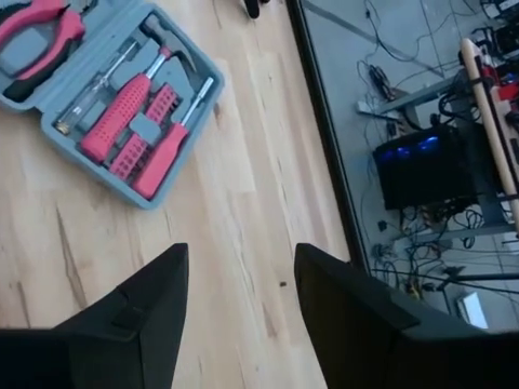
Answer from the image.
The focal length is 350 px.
- to reach the case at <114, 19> the gripper should move how much each direction in its frame
- Left 10.3 centimeters; up 9.7 centimeters; forward 27.9 centimeters
- In which direction and by how much should the end effector translate sideways to align with the hammer at <96, 142>?
- Left 10.7 centimeters
- What lateral offset do the fingertips have to make up to be aligned with the screwdriver at <164, 155>?
- Left 5.4 centimeters
- Estimate the camera's range to the hammer at <96, 142>.
- 30.0 centimeters
- How much more forward travel do the fingers need to be level with the screwdriver at <164, 155>?
- 23.8 centimeters
